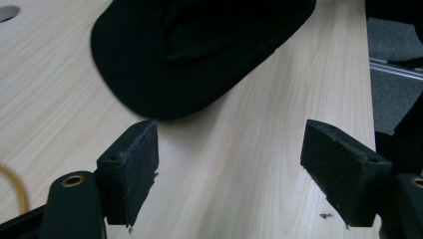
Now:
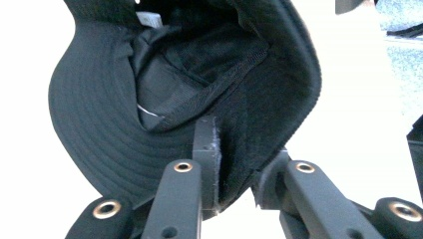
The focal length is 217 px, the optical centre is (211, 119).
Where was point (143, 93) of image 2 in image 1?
[166, 43]
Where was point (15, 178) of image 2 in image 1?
[53, 90]
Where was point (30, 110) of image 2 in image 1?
[69, 45]
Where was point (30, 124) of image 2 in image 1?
[68, 56]
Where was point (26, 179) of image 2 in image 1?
[62, 92]
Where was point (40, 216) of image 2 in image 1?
[71, 117]
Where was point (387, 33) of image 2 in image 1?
[388, 62]
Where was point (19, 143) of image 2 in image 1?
[58, 67]
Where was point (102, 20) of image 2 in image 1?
out of view
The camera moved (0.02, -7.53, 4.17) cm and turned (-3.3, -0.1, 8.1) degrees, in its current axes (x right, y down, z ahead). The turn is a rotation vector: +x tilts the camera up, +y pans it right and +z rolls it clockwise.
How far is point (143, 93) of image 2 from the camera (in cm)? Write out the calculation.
Same point in image 1: (166, 43)
Lens distortion: small
Corrected for the turn = (166, 43) rotated by (3.3, 0.1, -8.1) degrees = (154, 36)
Parallax in y = 36 - 93 = -57 px
Pixels from centre = 36 - 119 = -83 px
Depth = (focal length * move down - pixels from centre * move ahead) / parallax = (217 * (-7.53) - (-83) * 4.17) / (-57) = (-1634.01 - (-346.11)) / (-57) = -1287.9 / (-57) = 22.6 cm
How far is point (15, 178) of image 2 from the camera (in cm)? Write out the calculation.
Same point in image 1: (53, 90)
Lens distortion: small
Corrected for the turn = (53, 90) rotated by (3.3, 0.1, -8.1) degrees = (49, 100)
Parallax in y = 100 - 178 = -78 px
Pixels from centre = 100 - 119 = -19 px
Depth = (focal length * move down - pixels from centre * move ahead) / parallax = (217 * (-7.53) - (-19) * 4.17) / (-78) = (-1634.01 - (-79.23)) / (-78) = -1554.78 / (-78) = 19.9 cm
